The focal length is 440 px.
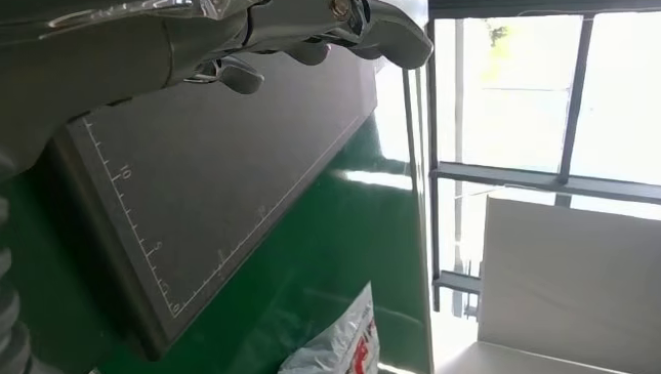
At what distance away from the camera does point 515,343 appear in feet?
8.917

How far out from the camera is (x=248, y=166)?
0.947 ft

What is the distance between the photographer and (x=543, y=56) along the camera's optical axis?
2.452 metres

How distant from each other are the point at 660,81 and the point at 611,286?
1066 millimetres

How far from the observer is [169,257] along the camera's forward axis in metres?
0.233

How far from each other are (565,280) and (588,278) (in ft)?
0.374

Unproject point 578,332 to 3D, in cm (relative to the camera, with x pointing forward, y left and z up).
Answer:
(251.9, -137.9, -81.0)

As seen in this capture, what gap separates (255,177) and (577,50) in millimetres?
2544

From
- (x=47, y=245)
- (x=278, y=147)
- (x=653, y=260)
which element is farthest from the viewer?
(x=653, y=260)

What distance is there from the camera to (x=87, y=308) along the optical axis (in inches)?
8.58

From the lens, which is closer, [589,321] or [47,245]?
[47,245]

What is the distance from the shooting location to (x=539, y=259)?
2459mm

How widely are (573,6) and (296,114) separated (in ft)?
7.250

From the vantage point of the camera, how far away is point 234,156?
27.5 centimetres

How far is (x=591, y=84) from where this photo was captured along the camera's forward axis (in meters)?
2.352

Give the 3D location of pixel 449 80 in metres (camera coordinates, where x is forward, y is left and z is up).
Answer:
(2.878, -0.772, 0.697)

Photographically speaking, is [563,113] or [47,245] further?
[563,113]

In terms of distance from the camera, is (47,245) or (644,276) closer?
(47,245)

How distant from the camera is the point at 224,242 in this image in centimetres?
27.4

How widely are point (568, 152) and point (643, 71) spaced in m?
0.552

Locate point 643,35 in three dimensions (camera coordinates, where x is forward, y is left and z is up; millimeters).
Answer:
(2131, -1509, 734)

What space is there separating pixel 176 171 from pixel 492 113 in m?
2.819

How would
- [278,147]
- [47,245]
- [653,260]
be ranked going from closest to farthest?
[47,245] < [278,147] < [653,260]
